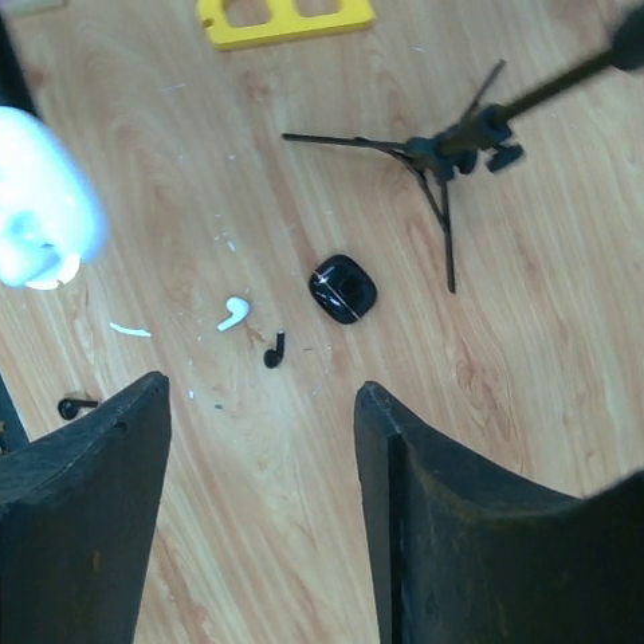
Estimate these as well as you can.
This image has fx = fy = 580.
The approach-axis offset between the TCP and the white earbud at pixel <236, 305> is 22 cm.
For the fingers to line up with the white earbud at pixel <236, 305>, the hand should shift 3 cm left.
